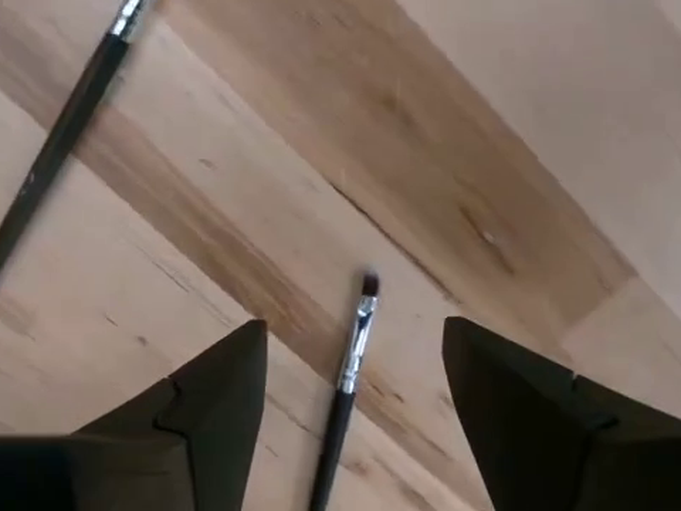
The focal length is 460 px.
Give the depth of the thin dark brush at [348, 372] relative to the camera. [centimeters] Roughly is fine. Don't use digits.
Fourteen centimetres
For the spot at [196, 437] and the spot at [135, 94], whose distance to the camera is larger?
The spot at [135, 94]
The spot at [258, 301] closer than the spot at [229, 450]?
No
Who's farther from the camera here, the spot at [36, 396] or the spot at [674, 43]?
The spot at [36, 396]
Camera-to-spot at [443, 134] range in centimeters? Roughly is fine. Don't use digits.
Twelve centimetres
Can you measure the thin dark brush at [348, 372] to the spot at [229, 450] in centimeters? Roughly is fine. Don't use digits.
Seven centimetres
